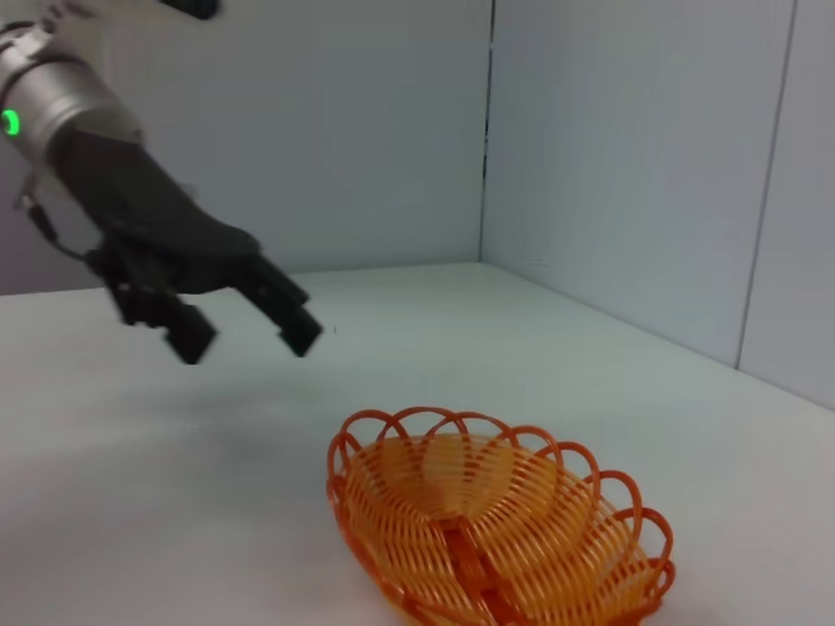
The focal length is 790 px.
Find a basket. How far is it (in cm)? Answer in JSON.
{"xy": [474, 528], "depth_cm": 35.9}
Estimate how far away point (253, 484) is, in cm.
40.7
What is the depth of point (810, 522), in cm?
39.2
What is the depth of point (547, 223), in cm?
81.2
